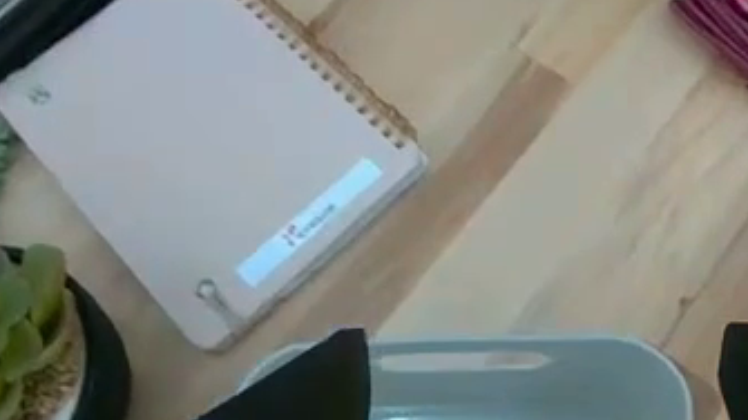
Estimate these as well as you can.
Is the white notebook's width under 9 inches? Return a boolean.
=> true
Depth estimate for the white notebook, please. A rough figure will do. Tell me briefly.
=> Close to 13 inches.
